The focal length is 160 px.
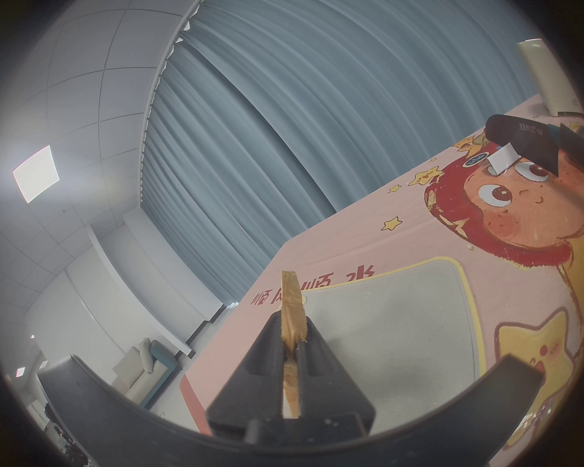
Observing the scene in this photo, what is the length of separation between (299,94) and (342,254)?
3.169 ft

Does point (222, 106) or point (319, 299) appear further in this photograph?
point (222, 106)

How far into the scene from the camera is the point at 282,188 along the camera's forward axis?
1.09m

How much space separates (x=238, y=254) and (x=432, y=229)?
183.5 centimetres

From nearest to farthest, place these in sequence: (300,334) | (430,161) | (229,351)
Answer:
(300,334)
(229,351)
(430,161)

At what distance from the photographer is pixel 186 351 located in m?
1.97

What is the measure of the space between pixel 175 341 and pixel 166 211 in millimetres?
2155

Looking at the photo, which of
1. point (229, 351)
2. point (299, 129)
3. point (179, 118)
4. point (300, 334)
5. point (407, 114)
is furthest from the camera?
point (179, 118)

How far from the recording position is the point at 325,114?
773mm

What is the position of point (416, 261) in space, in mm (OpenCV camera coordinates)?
(138, 32, 145)

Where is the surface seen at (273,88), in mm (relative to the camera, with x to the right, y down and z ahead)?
(-115, -895, 761)

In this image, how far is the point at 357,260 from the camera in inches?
9.08

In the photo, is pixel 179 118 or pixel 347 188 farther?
pixel 179 118

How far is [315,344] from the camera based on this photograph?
64mm

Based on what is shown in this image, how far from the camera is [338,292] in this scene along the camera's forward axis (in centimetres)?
20.1

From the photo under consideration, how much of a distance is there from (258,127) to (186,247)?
2.35 metres

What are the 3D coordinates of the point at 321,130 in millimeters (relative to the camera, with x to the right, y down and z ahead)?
(168, -581, 791)

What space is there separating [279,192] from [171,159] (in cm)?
142.7

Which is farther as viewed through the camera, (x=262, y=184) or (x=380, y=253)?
(x=262, y=184)

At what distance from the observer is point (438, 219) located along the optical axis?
16.5 centimetres

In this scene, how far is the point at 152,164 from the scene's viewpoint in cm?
164.1

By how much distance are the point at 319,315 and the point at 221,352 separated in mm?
225

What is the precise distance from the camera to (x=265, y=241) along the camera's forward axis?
1478 mm
